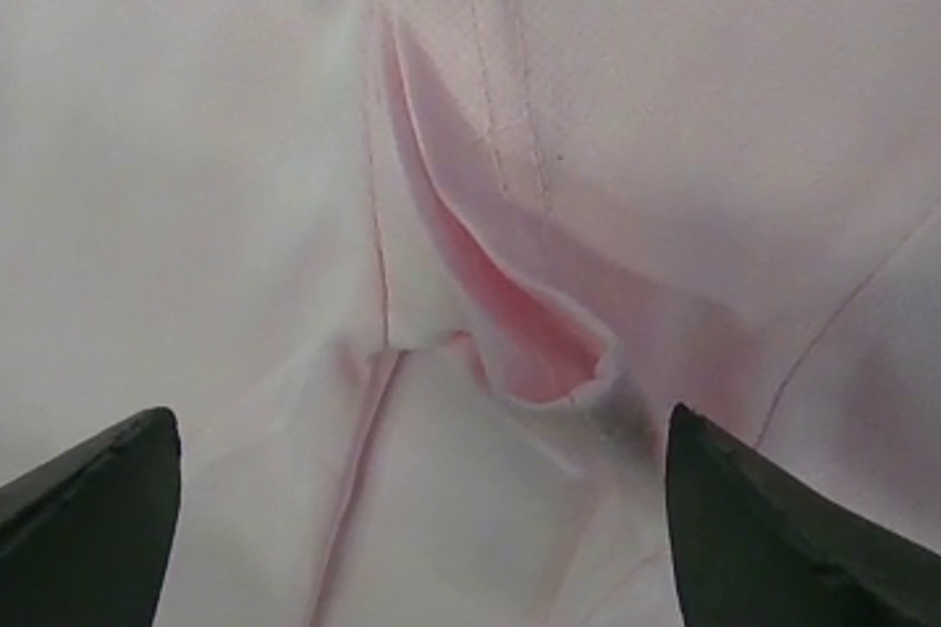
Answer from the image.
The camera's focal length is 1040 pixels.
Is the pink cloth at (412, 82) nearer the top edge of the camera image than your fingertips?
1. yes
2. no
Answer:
1
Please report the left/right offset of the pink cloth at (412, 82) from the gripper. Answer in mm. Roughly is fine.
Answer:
Left: 2 mm.
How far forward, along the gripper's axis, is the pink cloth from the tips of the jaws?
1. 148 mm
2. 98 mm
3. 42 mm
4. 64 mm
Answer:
4
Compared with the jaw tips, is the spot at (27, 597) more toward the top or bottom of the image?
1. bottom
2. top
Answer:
1
